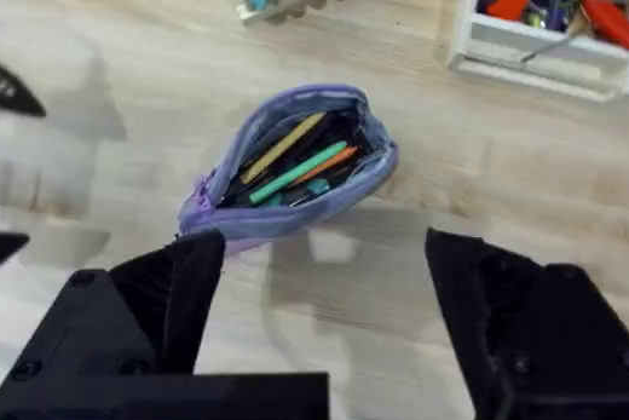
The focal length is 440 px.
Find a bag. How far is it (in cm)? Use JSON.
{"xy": [250, 225], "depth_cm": 37.4}
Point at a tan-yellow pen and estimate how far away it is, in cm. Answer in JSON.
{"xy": [277, 150], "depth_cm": 42.6}
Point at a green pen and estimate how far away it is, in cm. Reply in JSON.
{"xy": [283, 180], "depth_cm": 41.7}
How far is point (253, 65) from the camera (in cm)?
47.6
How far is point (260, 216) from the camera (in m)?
0.367
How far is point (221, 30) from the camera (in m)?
0.479
